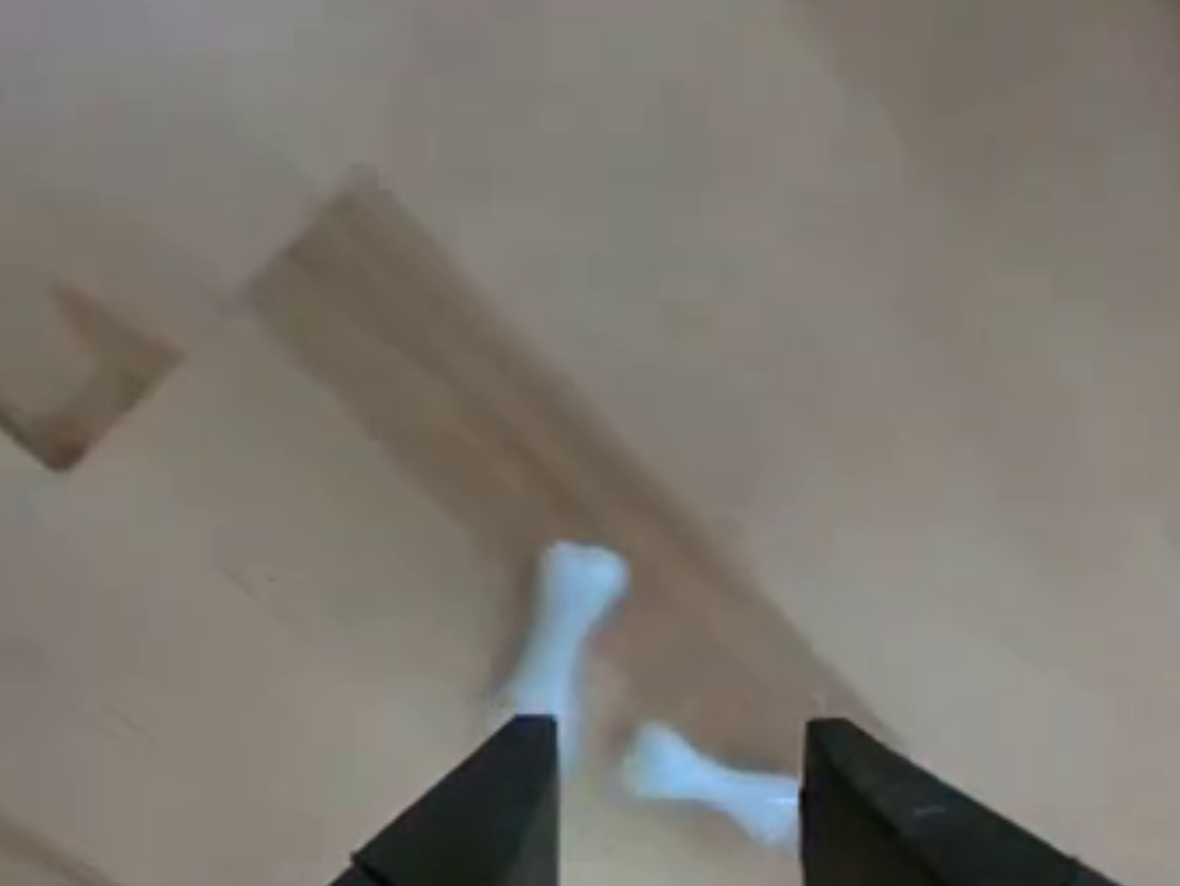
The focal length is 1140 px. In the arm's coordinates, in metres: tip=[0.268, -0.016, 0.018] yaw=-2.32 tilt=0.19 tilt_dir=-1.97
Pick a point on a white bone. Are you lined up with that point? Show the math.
White bone: pixel (667, 772)
Going straight down, the gripper lands at: (639, 674)
Gap right in the image ≈ 0.004 m
Gap up in the image ≈ -0.013 m
Image right, in the arm's axes = (cos(yaw), sin(yaw)) = (cos(-2.32), sin(-2.32)) = (-0.681, -0.732)
Image up, in the arm's axes = (-sin(yaw), cos(yaw)) = (0.732, -0.681)
Move = gap right · image right + gap up · image up = 0.004 · (-0.681, -0.732) + (-0.013) · (0.732, -0.681) = (-0.012, 0.006) m
Target = tip + move = (0.268, -0.016) + (-0.012, 0.006) = (0.256, -0.010) m
Distance to move = √((-0.012)² + 0.006²) = 0.013 m
Lined up (within 0.02 m)? 0.013 < 0.02, so yes
